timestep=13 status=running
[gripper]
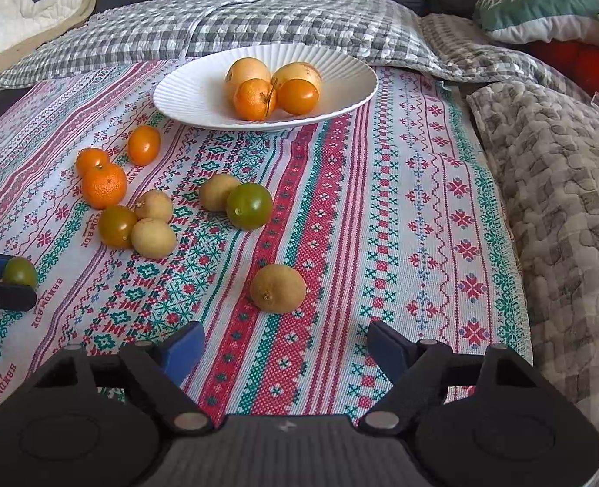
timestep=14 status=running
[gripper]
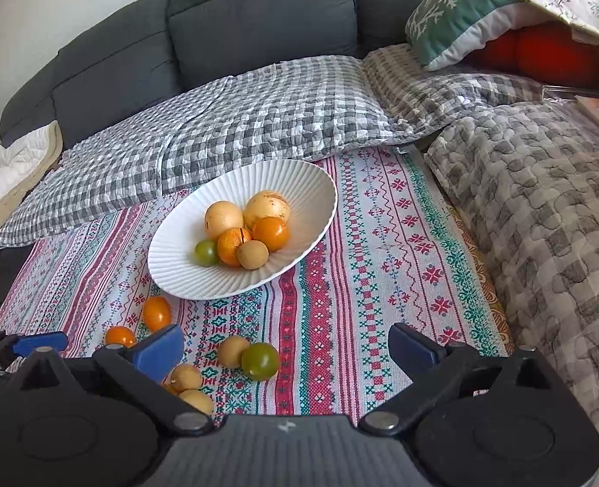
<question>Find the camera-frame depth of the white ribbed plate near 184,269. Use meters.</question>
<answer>0.317 m</answer>
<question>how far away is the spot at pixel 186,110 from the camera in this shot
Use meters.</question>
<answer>0.688 m</answer>
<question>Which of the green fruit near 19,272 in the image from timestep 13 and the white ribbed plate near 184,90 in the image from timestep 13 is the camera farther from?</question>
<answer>The white ribbed plate</answer>
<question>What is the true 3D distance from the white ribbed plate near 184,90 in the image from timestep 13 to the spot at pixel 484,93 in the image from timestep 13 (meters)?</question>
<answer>0.319 m</answer>
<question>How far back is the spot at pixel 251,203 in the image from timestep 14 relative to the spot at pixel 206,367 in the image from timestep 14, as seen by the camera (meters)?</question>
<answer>0.081 m</answer>
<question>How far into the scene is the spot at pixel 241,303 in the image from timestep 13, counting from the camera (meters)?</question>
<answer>0.171 m</answer>
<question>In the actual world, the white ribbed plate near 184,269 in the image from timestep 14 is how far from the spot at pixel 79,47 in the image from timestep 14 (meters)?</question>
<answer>1.219 m</answer>
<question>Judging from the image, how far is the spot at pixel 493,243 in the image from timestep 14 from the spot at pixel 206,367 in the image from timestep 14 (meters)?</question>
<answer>0.275 m</answer>
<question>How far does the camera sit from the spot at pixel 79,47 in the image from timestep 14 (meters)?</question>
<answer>0.871 m</answer>
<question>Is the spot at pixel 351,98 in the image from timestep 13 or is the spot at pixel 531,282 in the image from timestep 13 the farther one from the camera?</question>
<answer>The spot at pixel 351,98 in the image from timestep 13</answer>
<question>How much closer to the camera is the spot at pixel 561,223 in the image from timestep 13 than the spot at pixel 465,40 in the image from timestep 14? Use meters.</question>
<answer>0.188 m</answer>
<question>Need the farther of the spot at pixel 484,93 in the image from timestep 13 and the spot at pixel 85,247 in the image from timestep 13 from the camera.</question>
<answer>The spot at pixel 484,93 in the image from timestep 13</answer>
